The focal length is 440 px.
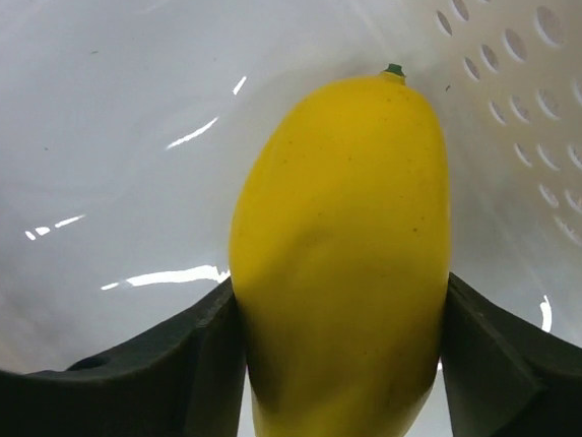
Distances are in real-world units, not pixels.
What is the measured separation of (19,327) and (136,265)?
52mm

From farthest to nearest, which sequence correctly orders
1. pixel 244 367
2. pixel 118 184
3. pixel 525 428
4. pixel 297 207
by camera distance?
pixel 118 184
pixel 244 367
pixel 297 207
pixel 525 428

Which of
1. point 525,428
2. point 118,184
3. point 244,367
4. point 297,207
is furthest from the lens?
point 118,184

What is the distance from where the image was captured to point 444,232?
11.5 cm

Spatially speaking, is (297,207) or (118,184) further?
(118,184)

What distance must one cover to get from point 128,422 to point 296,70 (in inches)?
4.48

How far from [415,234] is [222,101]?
0.265 feet

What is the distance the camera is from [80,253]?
168 millimetres

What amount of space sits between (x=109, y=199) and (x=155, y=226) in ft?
0.060

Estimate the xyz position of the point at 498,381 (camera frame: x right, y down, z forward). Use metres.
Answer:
(0.042, 0.033, 0.084)

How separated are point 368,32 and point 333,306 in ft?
0.293

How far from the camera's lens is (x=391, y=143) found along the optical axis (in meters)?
0.113

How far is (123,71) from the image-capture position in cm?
15.4

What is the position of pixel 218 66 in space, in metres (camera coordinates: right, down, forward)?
(-0.023, -0.050, 0.149)

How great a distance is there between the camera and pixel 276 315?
4.59 inches

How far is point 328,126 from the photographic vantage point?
0.384 ft

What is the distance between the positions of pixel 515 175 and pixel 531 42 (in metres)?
0.063

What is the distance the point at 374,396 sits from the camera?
0.113 metres

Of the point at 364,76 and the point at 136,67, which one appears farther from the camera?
the point at 136,67

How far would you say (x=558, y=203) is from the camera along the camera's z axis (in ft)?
0.393

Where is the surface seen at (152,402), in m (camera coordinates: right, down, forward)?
(-0.022, 0.030, 0.076)

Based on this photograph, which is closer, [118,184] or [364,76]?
[364,76]

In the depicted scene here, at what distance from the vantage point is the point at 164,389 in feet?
0.263
